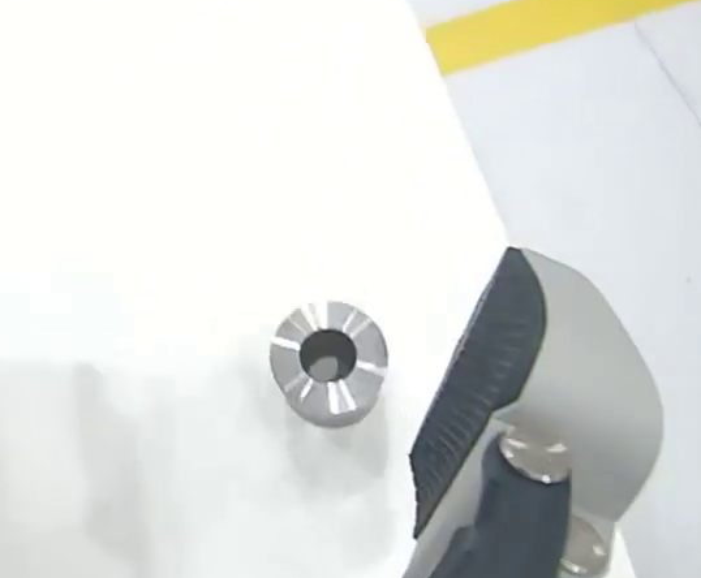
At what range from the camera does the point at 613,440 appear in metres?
0.090

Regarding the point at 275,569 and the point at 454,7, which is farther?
the point at 454,7

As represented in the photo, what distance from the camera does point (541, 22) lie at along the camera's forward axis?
102.4 centimetres

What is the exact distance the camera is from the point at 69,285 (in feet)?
0.913

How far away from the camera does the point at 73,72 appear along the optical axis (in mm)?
311

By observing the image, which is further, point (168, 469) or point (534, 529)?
point (168, 469)

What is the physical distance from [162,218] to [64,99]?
0.093 meters

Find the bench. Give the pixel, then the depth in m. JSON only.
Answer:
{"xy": [111, 89], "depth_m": 0.308}

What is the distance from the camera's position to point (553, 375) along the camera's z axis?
0.294 feet

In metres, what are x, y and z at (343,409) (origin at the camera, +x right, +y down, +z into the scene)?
(-0.004, 0.043, 0.222)

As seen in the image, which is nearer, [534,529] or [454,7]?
[534,529]

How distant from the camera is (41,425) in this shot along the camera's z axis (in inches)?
10.29

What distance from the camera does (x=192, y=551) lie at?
25.0cm

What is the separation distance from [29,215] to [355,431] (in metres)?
0.184

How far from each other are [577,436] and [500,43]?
1.026 metres

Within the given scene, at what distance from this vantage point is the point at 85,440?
26.0cm

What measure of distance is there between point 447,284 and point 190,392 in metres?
0.116

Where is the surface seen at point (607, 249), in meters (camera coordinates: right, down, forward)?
(0.326, -0.045, 0.909)
